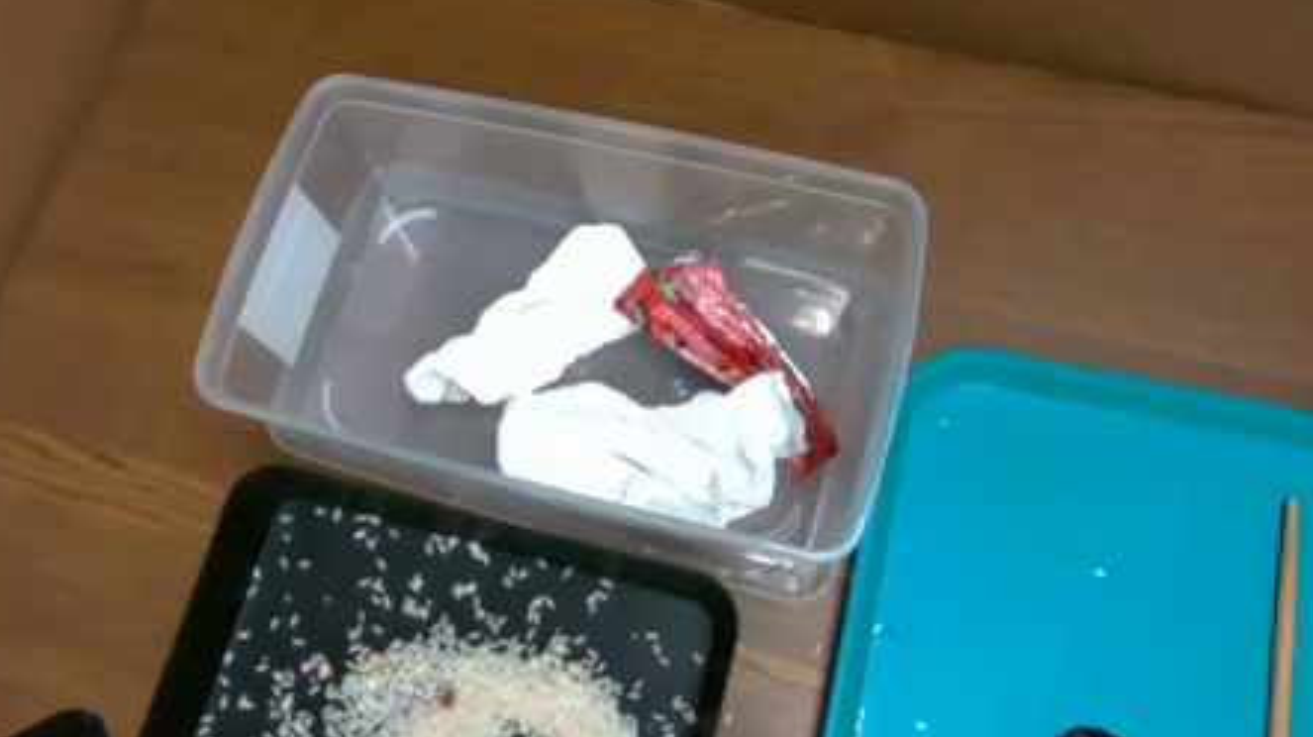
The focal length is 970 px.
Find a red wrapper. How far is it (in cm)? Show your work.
Pixel: (681, 304)
Opposite edges: (648, 269), (837, 445)
Size in the image = sqrt((837 - 648)^2 + (445 - 269)^2) = 258 px
Actual size: about 13.4 cm
Distance = focal length * actual size / size in the image = 970 * 13.4 / 258 = 50.4 cm
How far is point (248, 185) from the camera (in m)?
0.602
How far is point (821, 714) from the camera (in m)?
0.482
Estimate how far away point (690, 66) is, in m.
0.600
